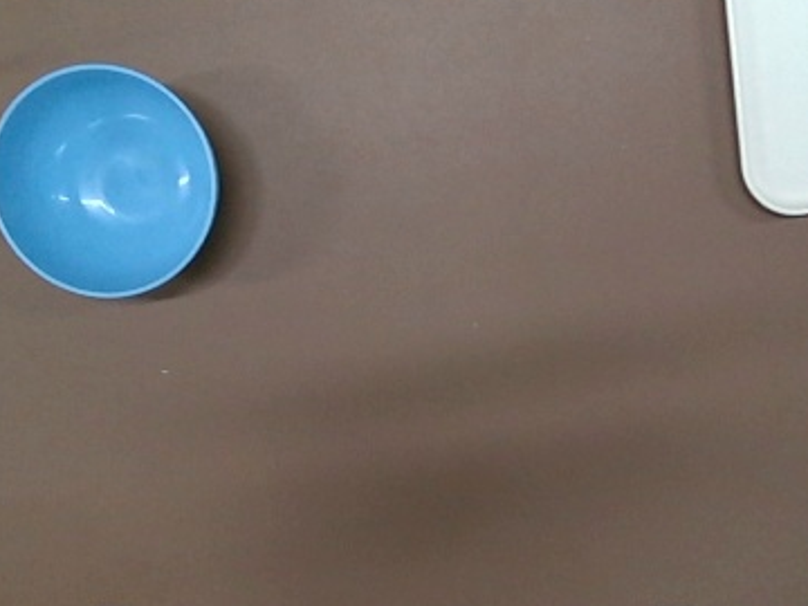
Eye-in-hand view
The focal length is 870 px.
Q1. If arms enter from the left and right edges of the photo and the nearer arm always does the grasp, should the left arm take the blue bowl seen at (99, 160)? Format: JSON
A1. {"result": "yes"}

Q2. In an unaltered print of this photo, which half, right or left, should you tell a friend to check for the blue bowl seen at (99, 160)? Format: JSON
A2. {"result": "left"}

